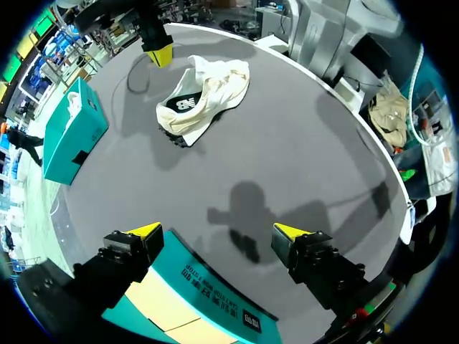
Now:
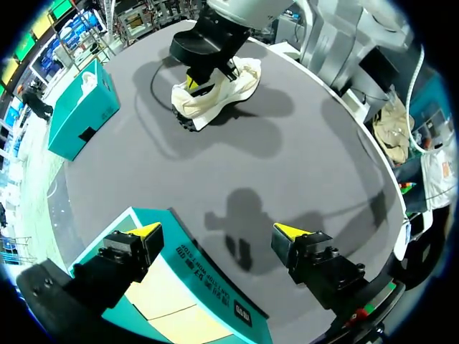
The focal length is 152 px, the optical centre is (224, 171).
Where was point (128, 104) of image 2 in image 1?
[116, 122]
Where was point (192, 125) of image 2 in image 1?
[183, 141]
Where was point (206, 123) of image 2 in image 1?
[197, 137]
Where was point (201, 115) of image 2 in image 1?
[190, 130]
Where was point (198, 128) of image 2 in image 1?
[189, 144]
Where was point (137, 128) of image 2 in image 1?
[128, 147]
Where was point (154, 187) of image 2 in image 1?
[152, 208]
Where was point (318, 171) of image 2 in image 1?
[318, 174]
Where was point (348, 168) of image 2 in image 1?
[349, 166]
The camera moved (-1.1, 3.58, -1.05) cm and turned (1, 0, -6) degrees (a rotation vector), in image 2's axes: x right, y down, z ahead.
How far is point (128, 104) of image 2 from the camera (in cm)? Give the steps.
Same point in image 1: (116, 122)
Lens distortion: too large to triangulate
Depth by eye ≈ 40.4 cm
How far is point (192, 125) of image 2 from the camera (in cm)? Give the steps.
Same point in image 1: (183, 141)
Lens distortion: small
Corrected for the turn = (183, 141) rotated by (-1, 0, 6) degrees = (186, 140)
Parallax in y = 140 − 125 = 15 px
Pixels from centre = 140 − 171 = -31 px
Depth = (focal length × move down − pixels from centre × move ahead) / parallax = (152 × 3.58 − (-31) × (-1.05)) / 15 = (544.16 − 32.55) / 15 = 511.61 / 15 = 34.1 cm
